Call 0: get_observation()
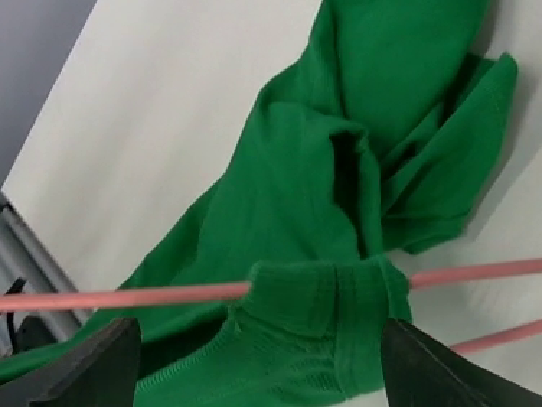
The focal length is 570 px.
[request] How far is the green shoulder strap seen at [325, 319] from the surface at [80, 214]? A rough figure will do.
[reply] Estimated: 397 millimeters.
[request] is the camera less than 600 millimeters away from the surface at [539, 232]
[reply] Yes.
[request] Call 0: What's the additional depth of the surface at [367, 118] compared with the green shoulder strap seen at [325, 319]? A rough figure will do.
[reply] I'd say 158 millimeters.
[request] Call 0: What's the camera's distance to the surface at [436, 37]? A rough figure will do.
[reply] Roughly 305 millimeters from the viewpoint.
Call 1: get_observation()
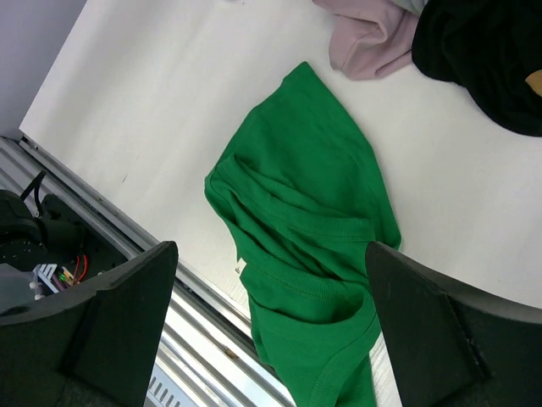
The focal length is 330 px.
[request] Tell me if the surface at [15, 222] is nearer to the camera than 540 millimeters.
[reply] Yes.
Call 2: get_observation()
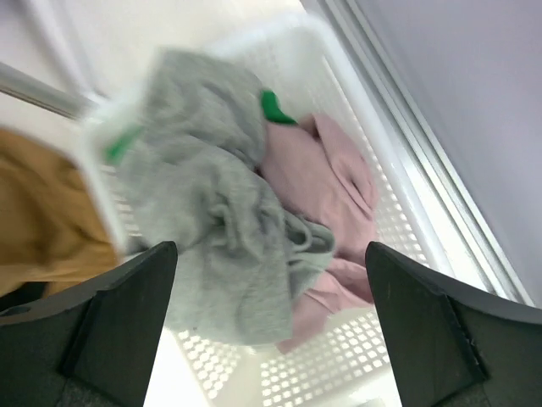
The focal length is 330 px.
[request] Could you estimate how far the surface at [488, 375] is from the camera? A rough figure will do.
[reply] The surface at [488, 375] sits about 67 millimeters away.
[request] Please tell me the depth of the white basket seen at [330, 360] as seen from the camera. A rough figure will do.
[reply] Maybe 343 millimeters.
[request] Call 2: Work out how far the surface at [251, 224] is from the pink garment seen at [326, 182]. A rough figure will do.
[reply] About 89 millimeters apart.
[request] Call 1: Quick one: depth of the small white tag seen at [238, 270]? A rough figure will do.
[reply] Depth: 370 millimeters.
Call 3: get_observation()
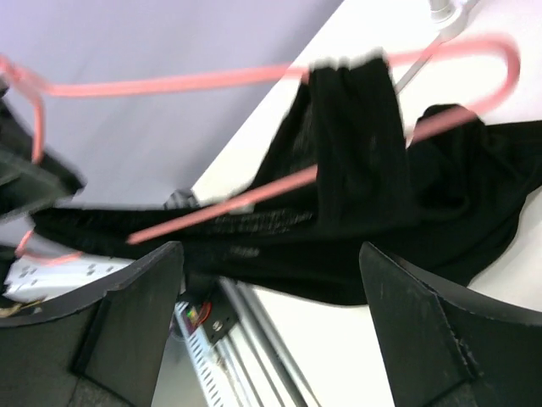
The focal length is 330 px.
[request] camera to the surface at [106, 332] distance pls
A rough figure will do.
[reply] About 83 millimeters.
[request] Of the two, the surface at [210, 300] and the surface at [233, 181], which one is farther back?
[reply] The farther one is the surface at [233, 181].
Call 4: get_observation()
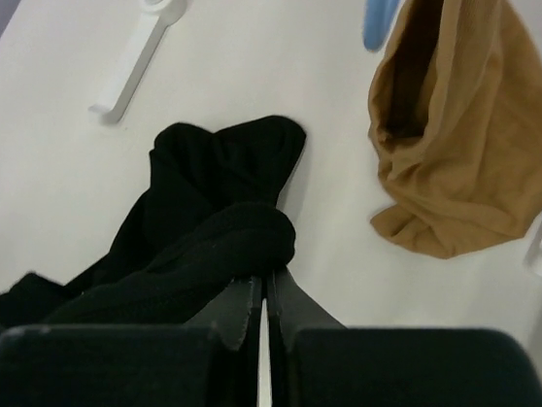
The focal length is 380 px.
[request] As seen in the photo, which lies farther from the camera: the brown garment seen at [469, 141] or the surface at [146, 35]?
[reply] The surface at [146, 35] is more distant.
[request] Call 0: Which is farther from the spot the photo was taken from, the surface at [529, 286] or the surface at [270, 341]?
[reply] That's the surface at [529, 286].
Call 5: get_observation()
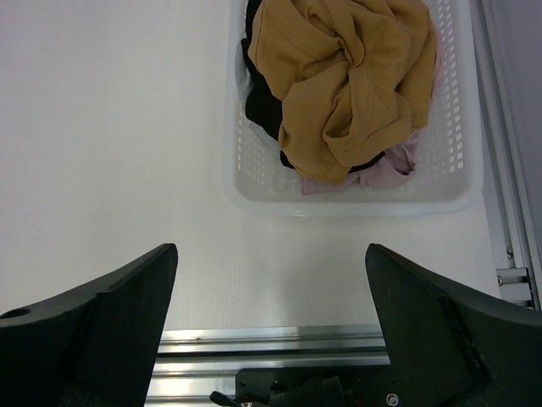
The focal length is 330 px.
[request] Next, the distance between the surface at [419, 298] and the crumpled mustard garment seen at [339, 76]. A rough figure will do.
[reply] About 274 millimeters.
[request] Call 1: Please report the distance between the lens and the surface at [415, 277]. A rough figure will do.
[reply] Roughly 101 millimeters from the viewpoint.
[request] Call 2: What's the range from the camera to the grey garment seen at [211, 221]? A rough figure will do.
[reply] Maybe 271 millimeters.
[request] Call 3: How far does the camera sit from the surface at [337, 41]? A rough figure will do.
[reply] It's 675 millimeters away.
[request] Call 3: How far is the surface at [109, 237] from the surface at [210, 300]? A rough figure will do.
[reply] Estimated: 350 millimeters.
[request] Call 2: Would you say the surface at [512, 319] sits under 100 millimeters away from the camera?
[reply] Yes.
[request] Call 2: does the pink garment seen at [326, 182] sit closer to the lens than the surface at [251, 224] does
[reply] No.
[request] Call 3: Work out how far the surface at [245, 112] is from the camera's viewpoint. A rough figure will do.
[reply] About 803 millimeters.
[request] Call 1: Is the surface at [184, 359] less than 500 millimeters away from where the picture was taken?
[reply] Yes.
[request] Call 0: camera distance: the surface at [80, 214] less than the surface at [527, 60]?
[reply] No.
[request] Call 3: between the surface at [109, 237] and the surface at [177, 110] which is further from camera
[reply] The surface at [177, 110], I'd say.
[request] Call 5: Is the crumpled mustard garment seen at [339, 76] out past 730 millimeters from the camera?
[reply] No.
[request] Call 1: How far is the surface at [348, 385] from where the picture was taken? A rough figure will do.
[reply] Depth: 321 millimeters.
